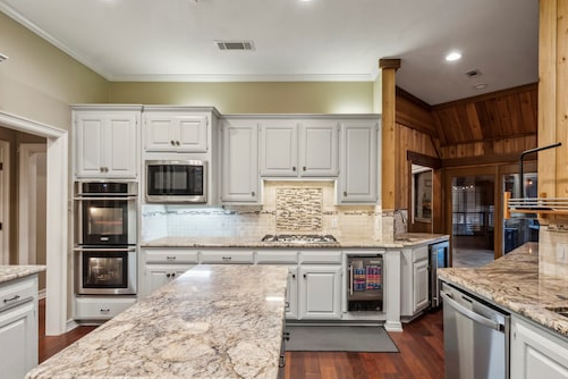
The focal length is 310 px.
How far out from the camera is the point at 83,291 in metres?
3.47

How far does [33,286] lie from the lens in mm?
2222

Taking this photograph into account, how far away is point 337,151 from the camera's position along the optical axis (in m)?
3.80

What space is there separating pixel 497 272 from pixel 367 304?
5.09 feet

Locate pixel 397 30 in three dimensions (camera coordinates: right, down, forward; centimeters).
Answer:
(112, -155, 305)

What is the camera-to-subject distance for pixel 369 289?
10.9ft

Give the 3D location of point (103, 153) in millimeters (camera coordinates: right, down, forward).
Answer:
(-2072, -398, 3645)

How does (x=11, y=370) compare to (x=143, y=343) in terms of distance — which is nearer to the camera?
(x=143, y=343)

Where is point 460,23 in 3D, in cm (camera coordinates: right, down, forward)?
(167, -155, 292)

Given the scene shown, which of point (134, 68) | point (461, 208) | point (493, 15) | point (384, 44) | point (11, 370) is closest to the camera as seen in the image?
point (11, 370)

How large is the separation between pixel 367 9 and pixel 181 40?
1.89 metres

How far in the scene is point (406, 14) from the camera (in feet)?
9.18

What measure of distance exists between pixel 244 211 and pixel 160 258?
3.85 ft

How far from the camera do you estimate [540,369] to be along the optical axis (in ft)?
4.11

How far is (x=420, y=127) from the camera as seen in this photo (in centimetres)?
483

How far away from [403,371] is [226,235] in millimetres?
2573

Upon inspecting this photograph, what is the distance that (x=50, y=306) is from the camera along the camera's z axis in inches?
131

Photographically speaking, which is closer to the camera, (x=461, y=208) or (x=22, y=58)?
(x=22, y=58)

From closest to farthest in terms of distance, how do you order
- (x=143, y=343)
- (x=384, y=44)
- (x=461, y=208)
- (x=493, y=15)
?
1. (x=143, y=343)
2. (x=493, y=15)
3. (x=384, y=44)
4. (x=461, y=208)

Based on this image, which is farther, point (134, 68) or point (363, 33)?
point (134, 68)

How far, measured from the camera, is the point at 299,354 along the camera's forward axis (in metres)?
2.80

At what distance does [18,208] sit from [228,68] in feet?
11.4

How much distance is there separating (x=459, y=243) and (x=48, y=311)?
222 inches
